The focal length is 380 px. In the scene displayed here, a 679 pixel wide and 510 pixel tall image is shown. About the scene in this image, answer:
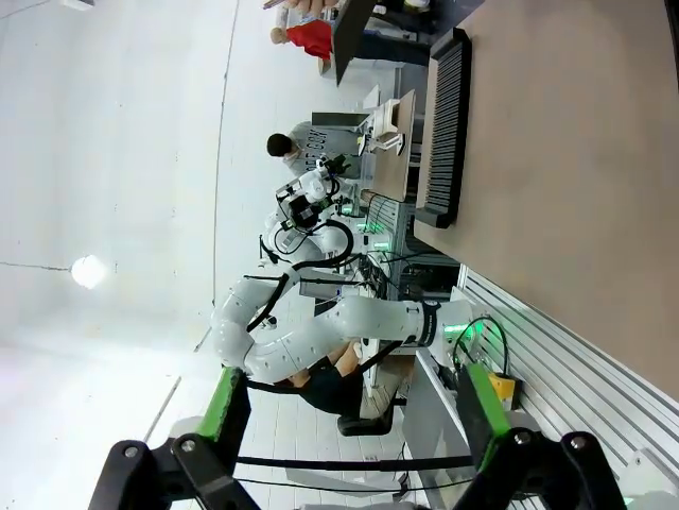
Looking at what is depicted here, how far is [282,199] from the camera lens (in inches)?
42.53

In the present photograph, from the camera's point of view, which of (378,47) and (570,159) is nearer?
(570,159)

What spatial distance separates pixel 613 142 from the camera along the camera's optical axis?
35.3 centimetres

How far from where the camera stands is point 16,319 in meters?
4.061

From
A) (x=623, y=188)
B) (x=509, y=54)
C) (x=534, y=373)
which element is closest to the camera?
(x=623, y=188)

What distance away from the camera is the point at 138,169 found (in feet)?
15.469

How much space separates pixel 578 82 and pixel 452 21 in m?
3.418

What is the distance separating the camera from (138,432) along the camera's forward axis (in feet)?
9.587

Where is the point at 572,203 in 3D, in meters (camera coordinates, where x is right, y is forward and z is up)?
(0.307, 0.441, 0.079)

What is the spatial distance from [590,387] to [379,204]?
210.3cm

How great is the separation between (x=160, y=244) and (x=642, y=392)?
217.43 inches

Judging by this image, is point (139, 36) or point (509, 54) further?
point (139, 36)

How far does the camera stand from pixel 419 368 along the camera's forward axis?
1.267 meters

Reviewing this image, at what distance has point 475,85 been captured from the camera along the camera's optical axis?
742mm

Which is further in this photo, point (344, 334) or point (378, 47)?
point (378, 47)

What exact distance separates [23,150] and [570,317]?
665.8cm

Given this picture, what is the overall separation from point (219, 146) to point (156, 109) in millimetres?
1080

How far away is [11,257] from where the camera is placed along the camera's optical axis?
4109mm

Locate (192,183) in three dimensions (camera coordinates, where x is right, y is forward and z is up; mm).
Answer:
(-2025, 4846, 1082)

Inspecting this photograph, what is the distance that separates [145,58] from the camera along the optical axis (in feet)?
14.133

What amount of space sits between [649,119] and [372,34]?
3.784 m

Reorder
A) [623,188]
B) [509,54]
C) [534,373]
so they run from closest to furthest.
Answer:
[623,188] → [509,54] → [534,373]

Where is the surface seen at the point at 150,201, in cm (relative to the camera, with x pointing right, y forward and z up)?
(-268.5, 485.1, 86.4)
